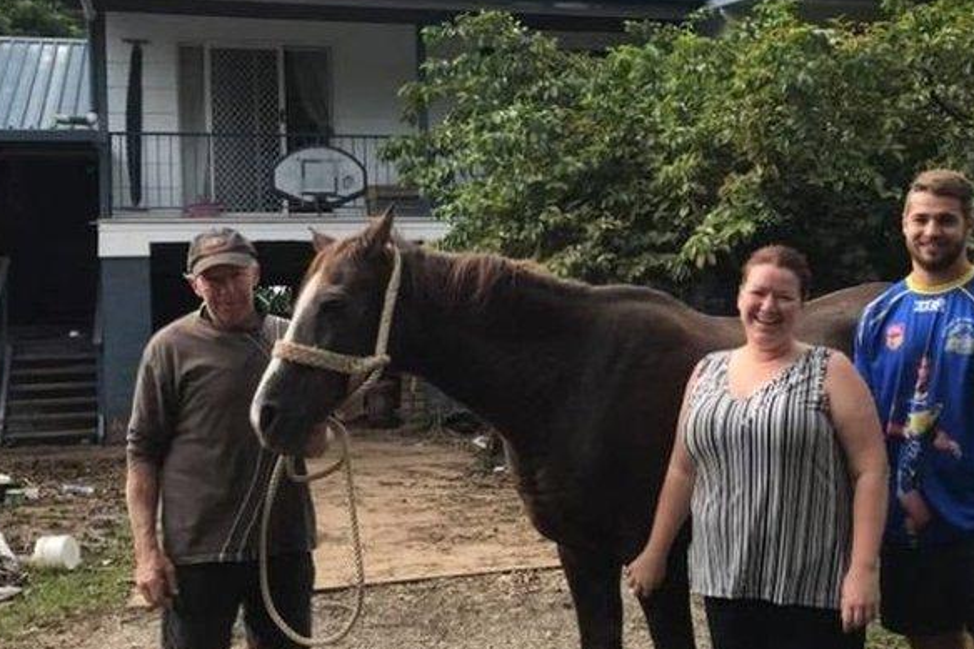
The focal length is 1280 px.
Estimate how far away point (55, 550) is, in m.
7.984
